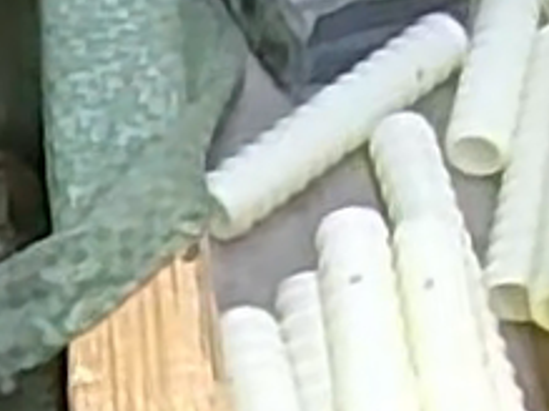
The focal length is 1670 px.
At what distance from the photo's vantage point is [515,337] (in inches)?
13.67

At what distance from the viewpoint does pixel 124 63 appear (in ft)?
1.14

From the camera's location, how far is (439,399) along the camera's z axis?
1.015 feet

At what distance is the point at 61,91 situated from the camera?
0.34 meters

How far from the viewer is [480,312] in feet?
1.05

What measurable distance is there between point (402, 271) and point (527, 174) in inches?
1.95

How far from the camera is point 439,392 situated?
1.017 feet

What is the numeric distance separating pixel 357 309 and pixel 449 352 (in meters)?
0.02

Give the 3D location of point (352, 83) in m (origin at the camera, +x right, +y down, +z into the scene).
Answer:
(0.017, -0.027, 0.371)

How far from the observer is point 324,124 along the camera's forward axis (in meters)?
0.36

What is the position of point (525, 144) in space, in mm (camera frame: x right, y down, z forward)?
(55, -13, 365)

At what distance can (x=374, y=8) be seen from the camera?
0.38 m

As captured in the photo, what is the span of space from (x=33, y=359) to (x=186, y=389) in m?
0.03

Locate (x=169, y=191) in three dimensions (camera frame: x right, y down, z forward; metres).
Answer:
(-0.020, -0.003, 0.321)

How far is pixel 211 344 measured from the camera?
0.31 meters
